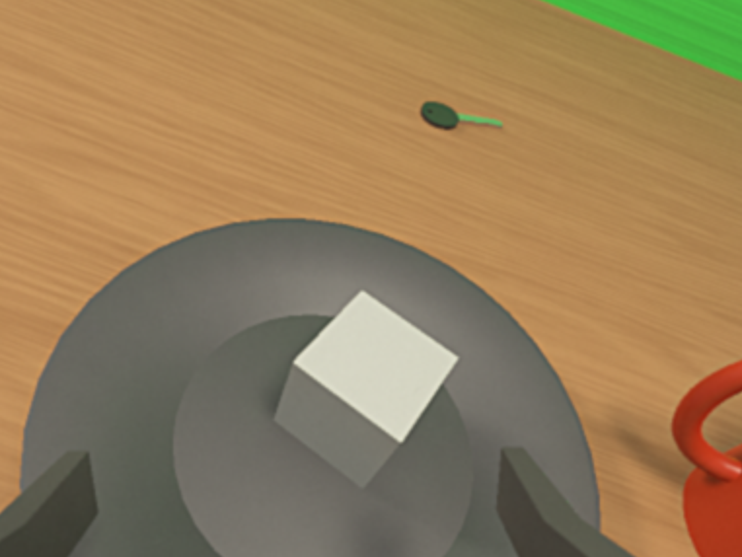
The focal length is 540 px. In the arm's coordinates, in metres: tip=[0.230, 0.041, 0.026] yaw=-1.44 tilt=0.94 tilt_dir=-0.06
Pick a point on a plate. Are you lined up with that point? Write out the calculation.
Plate: pixel (275, 542)
Spot straight below the gripper: (261, 547)
Offset right in the image ≈ 0.004 m
Offset up in the image ≈ 0.001 m
Image right, in the arm's axes = (cos(yaw), sin(yaw)) = (cos(-1.44), sin(-1.44)) = (0.130, -0.991)
Image up, in the arm's axes = (-sin(yaw), cos(yaw)) = (0.991, 0.130)
Move = offset right * image right + offset up * image up = 0.004 * (0.130, -0.991) + 0.001 * (0.991, 0.130) = (0.002, -0.004) m
New position = tip + move = (0.230, 0.041) + (0.002, -0.004) = (0.232, 0.037) m
Length of the move = sqrt(0.002^2 + (-0.004)^2) = 0.004 m
Lined up (within 0.02 m)? 0.004 < 0.02, so yes
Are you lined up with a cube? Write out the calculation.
Cube: pixel (361, 388)
Spot straight below the gripper: (261, 547)
Offset right in the image ≈ 0.022 m
Offset up in the image ≈ 0.038 m
Image right, in the arm's axes = (cos(yaw), sin(yaw)) = (cos(-1.44), sin(-1.44)) = (0.130, -0.991)
Image up, in the arm's axes = (-sin(yaw), cos(yaw)) = (0.991, 0.130)
Move = offset right * image right + offset up * image up = 0.022 * (0.130, -0.991) + 0.038 * (0.991, 0.130) = (0.041, -0.017) m
New position = tip + move = (0.230, 0.041) + (0.041, -0.017) = (0.271, 0.024) m
Length of the move = sqrt(0.041^2 + (-0.017)^2) = 0.044 m
Lined up (within 0.02 m)? 0.044 >= 0.02, so no
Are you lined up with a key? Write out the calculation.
Key: pixel (450, 117)
Spot straight below the gripper: (261, 547)
Offset right in the image ≈ 0.103 m
Offset up in the image ≈ 0.271 m
Image right, in the arm's axes = (cos(yaw), sin(yaw)) = (cos(-1.44), sin(-1.44)) = (0.130, -0.991)
Image up, in the arm's axes = (-sin(yaw), cos(yaw)) = (0.991, 0.130)
Move = offset right * image right + offset up * image up = 0.103 * (0.130, -0.991) + 0.271 * (0.991, 0.130) = (0.282, -0.067) m
New position = tip + move = (0.230, 0.041) + (0.282, -0.067) = (0.512, -0.026) m
Length of the move = sqrt(0.282^2 + (-0.067)^2) = 0.290 m
Lined up (within 0.02 m)? 0.290 >= 0.02, so no
